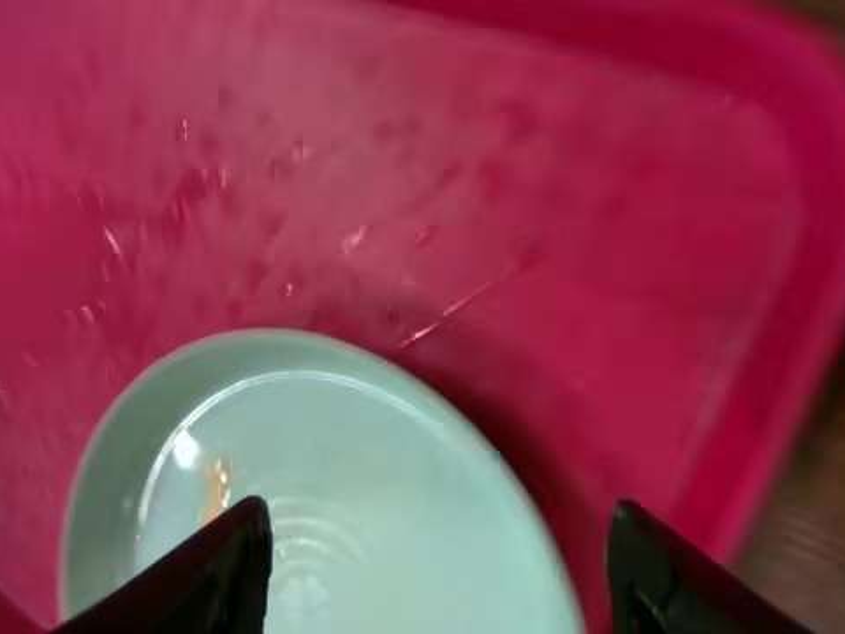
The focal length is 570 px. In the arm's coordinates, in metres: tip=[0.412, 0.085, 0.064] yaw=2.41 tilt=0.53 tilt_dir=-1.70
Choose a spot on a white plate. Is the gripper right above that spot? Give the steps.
White plate: at (418, 553)
Going straight down, the gripper lands at: (518, 439)
Offset right in the image ≈ -0.030 m
Offset up in the image ≈ -0.037 m
Image right, in the arm's axes = (cos(yaw), sin(yaw)) = (cos(2.41), sin(2.41)) = (-0.744, 0.668)
Image up, in the arm's axes = (-sin(yaw), cos(yaw)) = (-0.668, -0.744)
Move = offset right × image right + offset up × image up = -0.030 × (-0.744, 0.668) + (-0.037) × (-0.668, -0.744) = (0.047, 0.007) m
New position = tip + move = (0.412, 0.085) + (0.047, 0.007) = (0.459, 0.092) m
Distance to move = √(0.047² + 0.007²) = 0.048 m
Lined up (within 0.02 m)? 0.048 ≥ 0.02, so no
